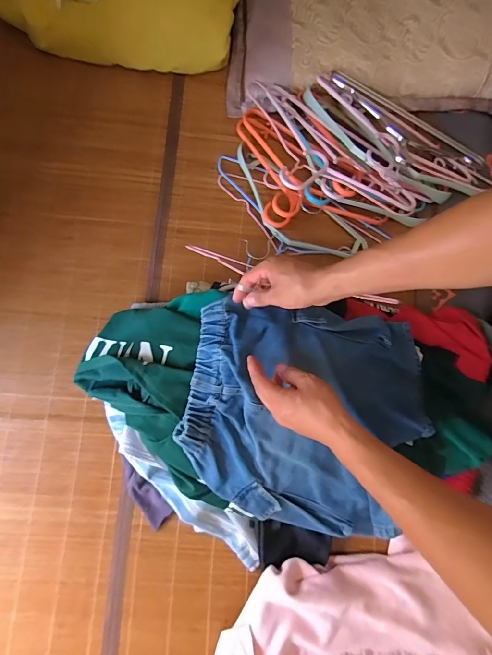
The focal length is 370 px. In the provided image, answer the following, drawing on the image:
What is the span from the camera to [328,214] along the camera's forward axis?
0.797 metres

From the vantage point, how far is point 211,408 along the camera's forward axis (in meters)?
0.582

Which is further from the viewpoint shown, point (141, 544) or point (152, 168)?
point (152, 168)

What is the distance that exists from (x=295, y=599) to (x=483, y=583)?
0.437m

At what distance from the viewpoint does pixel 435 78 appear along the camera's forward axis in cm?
79.3

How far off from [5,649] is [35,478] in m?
0.285

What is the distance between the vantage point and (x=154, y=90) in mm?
813

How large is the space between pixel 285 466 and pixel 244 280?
29.8 cm

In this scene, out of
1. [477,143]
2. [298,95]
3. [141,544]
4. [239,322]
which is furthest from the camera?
[477,143]

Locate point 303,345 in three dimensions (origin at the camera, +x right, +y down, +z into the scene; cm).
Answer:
(9.2, 2.5, 58.7)

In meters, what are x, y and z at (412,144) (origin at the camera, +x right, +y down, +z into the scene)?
(0.354, -0.393, 0.758)

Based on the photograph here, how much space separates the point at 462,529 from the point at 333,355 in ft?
1.017

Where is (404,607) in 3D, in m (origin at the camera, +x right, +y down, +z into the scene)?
(0.284, 0.496, 0.695)

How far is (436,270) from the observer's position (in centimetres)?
40.5

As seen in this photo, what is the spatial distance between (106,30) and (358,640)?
4.139 ft

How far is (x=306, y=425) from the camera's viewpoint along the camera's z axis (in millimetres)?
462

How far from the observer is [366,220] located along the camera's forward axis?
0.793 meters

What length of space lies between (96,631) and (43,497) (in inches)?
10.02

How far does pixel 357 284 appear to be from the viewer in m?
0.457

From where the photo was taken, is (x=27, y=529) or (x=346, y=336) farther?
(x=27, y=529)

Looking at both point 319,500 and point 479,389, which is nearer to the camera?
point 319,500

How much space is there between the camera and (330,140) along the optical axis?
770 mm

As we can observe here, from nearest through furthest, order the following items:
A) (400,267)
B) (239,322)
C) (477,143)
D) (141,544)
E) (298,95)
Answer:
(400,267) < (239,322) < (141,544) < (298,95) < (477,143)
